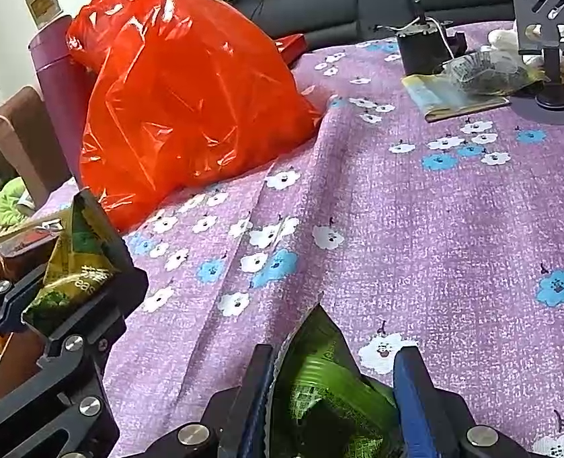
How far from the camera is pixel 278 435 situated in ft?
0.335

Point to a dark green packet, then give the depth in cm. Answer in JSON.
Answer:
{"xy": [332, 423], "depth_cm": 10.1}

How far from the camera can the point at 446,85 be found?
1.203ft

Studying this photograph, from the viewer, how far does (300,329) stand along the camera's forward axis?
117 millimetres

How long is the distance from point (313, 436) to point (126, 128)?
32.3 centimetres

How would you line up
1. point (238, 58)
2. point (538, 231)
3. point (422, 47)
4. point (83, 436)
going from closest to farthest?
point (83, 436), point (538, 231), point (238, 58), point (422, 47)

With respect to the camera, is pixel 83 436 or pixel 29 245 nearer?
pixel 83 436

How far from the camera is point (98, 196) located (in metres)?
0.373

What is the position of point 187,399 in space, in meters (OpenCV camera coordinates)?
(-0.052, 0.090, 0.203)

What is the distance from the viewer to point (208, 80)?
0.341 m

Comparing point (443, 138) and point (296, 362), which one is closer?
point (296, 362)

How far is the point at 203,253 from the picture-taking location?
299 millimetres

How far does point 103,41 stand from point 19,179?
1840mm

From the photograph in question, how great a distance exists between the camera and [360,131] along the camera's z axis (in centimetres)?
34.6

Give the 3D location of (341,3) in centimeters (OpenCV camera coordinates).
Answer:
(18.6, -79.3, 128.8)

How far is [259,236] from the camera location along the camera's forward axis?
29.1cm

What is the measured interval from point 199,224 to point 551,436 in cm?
28.6
